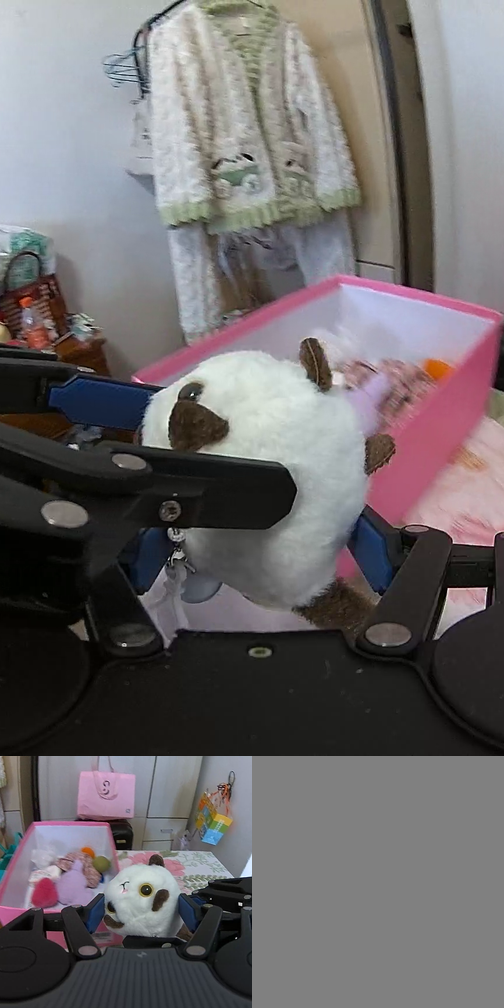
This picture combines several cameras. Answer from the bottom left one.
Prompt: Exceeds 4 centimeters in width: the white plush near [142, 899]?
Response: yes

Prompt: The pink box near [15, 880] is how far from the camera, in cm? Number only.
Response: 28.3

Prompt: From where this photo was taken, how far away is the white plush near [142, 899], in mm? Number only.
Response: 130

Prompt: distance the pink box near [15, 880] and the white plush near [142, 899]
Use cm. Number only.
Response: 28.1

